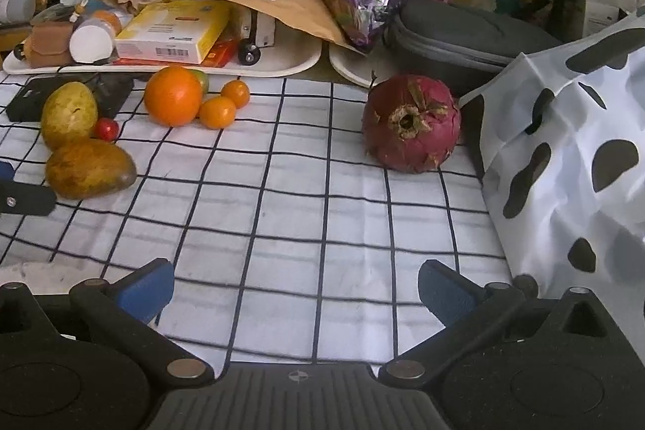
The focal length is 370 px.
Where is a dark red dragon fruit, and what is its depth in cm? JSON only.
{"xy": [411, 114], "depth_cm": 24.9}
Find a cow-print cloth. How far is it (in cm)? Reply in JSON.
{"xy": [585, 136], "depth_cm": 21.8}
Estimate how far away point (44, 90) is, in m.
0.334
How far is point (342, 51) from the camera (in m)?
0.393
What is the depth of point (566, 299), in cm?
7.1
